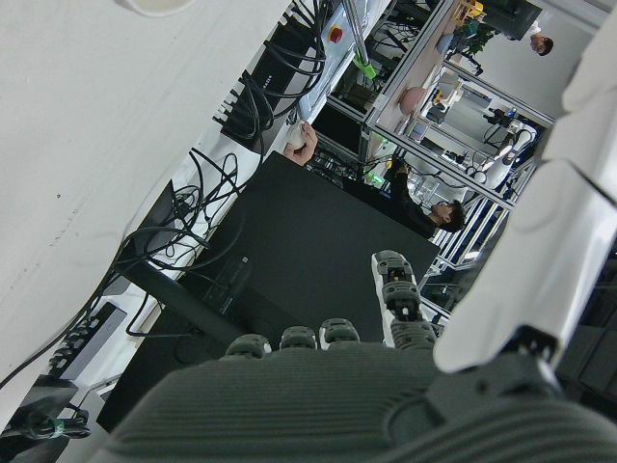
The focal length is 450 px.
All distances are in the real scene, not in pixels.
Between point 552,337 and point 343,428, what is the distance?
0.127 ft

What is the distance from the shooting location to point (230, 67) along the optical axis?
1.710ft

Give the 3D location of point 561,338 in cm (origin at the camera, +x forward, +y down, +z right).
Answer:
(7.5, 1.7, 4.3)

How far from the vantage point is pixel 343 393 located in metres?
0.086

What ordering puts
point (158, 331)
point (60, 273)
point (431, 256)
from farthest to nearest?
point (158, 331), point (431, 256), point (60, 273)

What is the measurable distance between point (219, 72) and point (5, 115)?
256mm

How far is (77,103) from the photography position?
34.7cm

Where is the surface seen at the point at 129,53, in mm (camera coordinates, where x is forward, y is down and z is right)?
(367, -149, -148)

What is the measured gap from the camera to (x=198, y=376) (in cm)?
9.2

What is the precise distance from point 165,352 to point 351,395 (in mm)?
683

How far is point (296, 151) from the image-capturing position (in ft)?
3.825

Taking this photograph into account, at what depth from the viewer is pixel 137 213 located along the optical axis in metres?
0.518

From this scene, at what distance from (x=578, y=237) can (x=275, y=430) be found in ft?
0.201

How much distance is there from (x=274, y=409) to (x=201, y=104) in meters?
0.480

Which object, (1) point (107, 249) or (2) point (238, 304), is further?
(2) point (238, 304)

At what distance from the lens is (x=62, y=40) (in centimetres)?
30.3

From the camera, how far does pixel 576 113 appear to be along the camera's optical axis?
0.080 metres

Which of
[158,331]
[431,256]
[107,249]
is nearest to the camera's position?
[107,249]

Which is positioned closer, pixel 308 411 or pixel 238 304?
pixel 308 411

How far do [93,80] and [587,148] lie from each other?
363mm

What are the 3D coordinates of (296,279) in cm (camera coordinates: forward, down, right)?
(68.5, 6.8, -2.1)

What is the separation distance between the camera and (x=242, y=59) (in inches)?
21.11

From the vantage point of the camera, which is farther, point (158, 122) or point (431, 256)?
point (431, 256)
